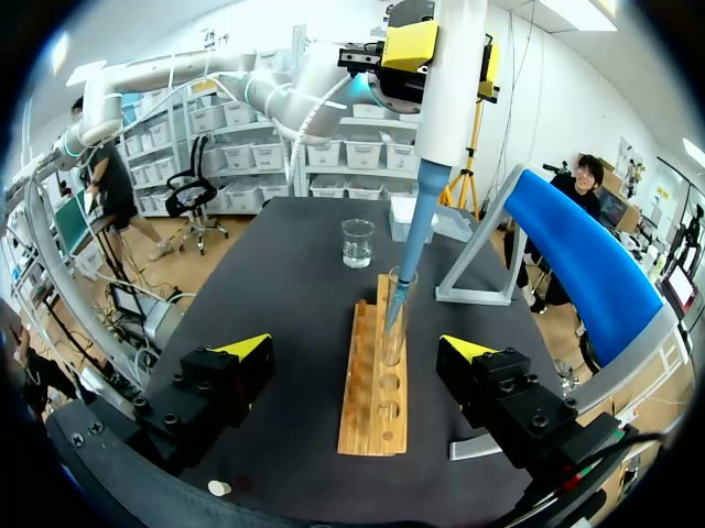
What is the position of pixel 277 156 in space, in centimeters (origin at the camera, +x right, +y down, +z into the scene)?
(-65.7, -82.1, 170.9)

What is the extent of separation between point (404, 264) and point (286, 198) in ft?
2.277

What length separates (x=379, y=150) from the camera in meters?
1.649

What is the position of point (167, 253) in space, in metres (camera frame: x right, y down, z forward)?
(-1.808, -0.029, 1.683)

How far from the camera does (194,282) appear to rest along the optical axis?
4.685ft

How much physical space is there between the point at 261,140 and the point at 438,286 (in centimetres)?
205.7

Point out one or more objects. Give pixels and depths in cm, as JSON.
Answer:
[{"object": "test tube", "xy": [393, 329], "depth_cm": 18.8}]

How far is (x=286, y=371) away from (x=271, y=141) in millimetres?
1967

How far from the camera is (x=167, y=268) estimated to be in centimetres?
151.5

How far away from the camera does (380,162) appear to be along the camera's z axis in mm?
1832

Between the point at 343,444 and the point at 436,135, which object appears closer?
the point at 436,135

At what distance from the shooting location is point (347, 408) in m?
0.243

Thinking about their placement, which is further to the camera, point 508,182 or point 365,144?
point 365,144

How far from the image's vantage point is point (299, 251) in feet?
1.707

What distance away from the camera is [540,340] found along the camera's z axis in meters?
0.318

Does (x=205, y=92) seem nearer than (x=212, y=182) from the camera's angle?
Yes

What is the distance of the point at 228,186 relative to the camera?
201.2cm

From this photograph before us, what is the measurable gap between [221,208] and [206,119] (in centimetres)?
93.4
